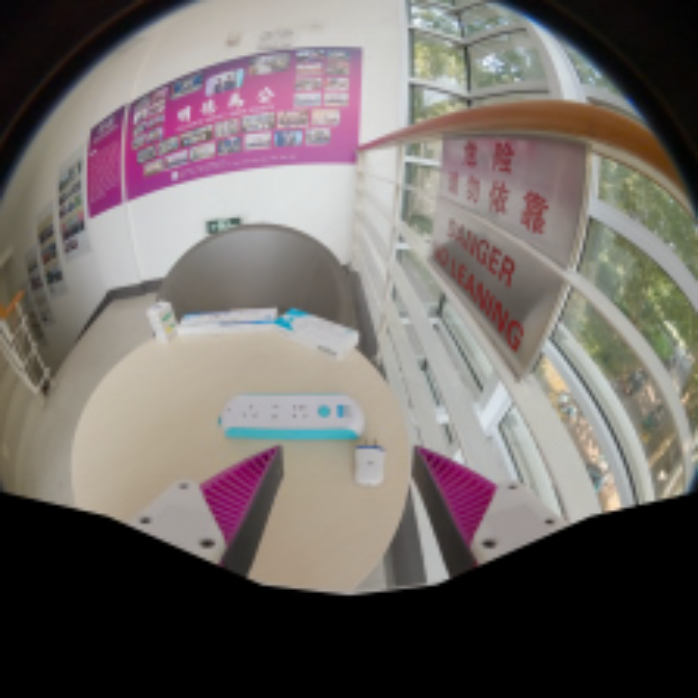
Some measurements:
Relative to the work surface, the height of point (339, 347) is 0.019 metres.
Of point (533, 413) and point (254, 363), point (254, 363) is lower.
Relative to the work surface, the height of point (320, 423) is 0.030 metres.
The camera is 0.318 metres above the work surface.
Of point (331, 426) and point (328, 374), point (328, 374) is lower.
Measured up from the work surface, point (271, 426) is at 0.029 metres.
